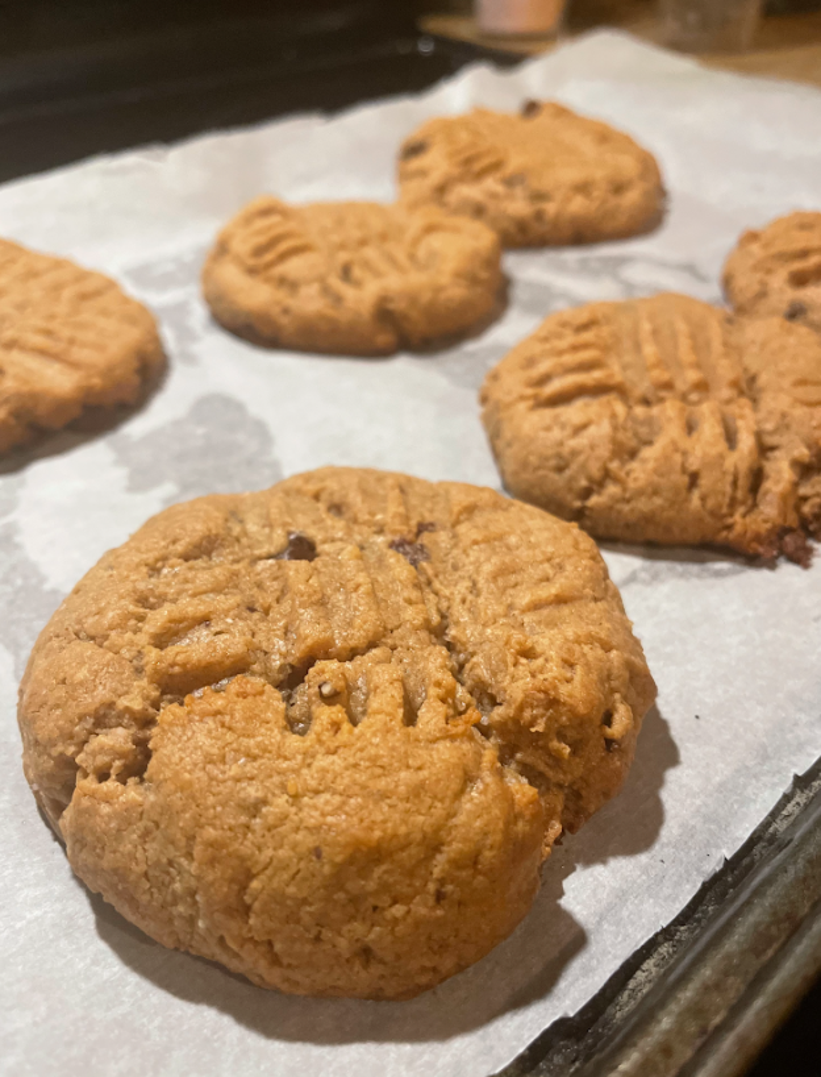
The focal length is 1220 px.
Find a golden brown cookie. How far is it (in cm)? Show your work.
Location: (334, 726)
Opposite edges: (34, 784), (640, 662)
Size in pixels = √((640 − 34)² + (784 − 662)²) = 618 px
Actual size ≈ 7.2 cm
Depth = focal length × actual size ÷ size in pixels = 1220 × 7.2 ÷ 618 = 14.2 cm
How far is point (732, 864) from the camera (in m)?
0.146
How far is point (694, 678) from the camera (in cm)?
16.8
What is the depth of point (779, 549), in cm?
18.4
